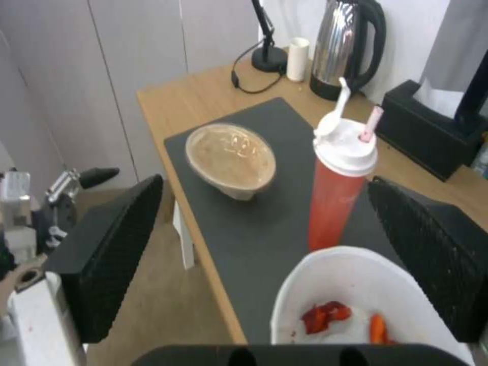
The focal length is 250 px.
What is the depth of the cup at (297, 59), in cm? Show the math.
Actual size ≈ 6.5 cm
Edge pixels: (287, 58), (307, 60)
Size in pixels = √((307 − 287)² + (60 − 58)²) = 20 px
Depth = focal length × actual size ÷ size in pixels = 250 × 6.5 ÷ 20 = 81.2 cm
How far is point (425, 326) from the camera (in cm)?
32.8
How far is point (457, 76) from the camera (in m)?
0.721
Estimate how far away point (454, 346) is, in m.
0.292
